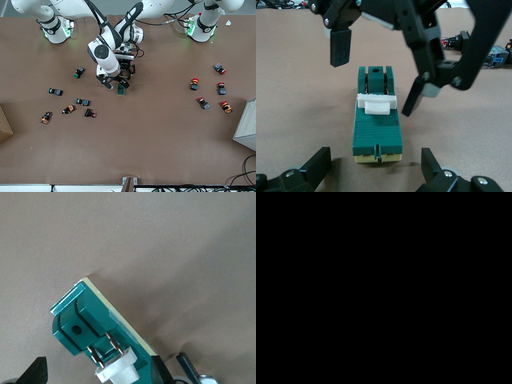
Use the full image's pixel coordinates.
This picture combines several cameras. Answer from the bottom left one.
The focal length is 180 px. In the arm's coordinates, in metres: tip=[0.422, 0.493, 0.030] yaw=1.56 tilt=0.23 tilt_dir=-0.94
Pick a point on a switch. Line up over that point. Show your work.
Switch: at (101, 340)
Spot straight below the gripper: (99, 359)
Offset right in the picture ≈ 0.002 m
Offset up in the picture ≈ 0.021 m
Picture right, in the arm's axes = (cos(yaw), sin(yaw)) = (cos(1.56), sin(1.56)) = (0.011, 1.000)
Picture up, in the arm's axes = (-sin(yaw), cos(yaw)) = (-1.000, 0.011)
Move = offset right · picture right + offset up · picture up = 0.002 · (0.011, 1.000) + 0.021 · (-1.000, 0.011) = (-0.021, 0.002) m
Goal = tip + move = (0.422, 0.493) + (-0.021, 0.002) = (0.401, 0.495) m
Distance to move = √((-0.021)² + 0.002²) = 0.021 m
Lined up before the move (within 0.02 m)? 0.021 ≥ 0.02, so no
